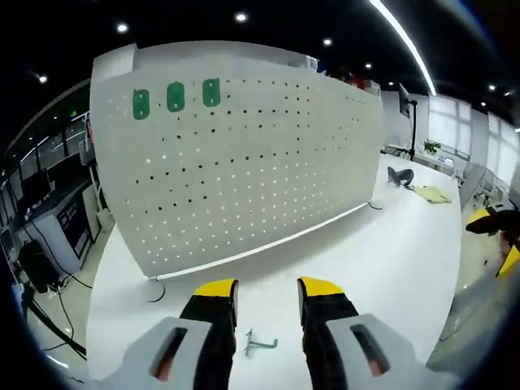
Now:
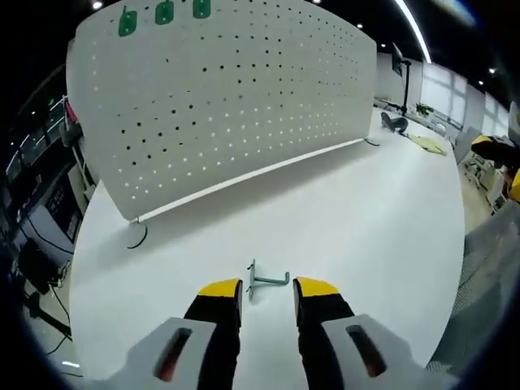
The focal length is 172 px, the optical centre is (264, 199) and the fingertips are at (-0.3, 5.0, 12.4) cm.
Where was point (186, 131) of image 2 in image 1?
[198, 204]
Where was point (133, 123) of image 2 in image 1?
[150, 191]
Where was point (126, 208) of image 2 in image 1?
[145, 265]
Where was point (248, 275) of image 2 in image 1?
[247, 338]
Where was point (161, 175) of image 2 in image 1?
[175, 238]
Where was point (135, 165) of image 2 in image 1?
[151, 227]
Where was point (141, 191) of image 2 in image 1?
[158, 252]
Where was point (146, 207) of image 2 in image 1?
[164, 268]
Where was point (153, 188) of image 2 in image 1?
[169, 249]
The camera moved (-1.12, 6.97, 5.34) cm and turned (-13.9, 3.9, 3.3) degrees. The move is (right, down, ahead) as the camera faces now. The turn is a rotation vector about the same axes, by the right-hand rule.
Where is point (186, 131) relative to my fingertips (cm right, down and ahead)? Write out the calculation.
Match in image 1: (198, 204)
Lens distortion: too large to triangulate
Depth ~ 21.4 cm
Right of the camera ~ -11.2 cm
Down from the camera ~ -9.7 cm
Offset = (right, down, depth) - fingertips = (-11.2, -9.7, 21.4) - (-0.3, 5.0, 12.4) = (-10.9, -14.7, 9.0) cm
Would closing now pinch that exact spot? no
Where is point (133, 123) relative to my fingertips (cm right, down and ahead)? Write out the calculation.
Match in image 1: (150, 191)
Lens distortion: too large to triangulate
Depth ~ 16.1 cm
Right of the camera ~ -17.3 cm
Down from the camera ~ -10.1 cm
Offset = (right, down, depth) - fingertips = (-17.3, -10.1, 16.1) - (-0.3, 5.0, 12.4) = (-17.0, -15.1, 3.7) cm
Would closing now pinch that exact spot? no
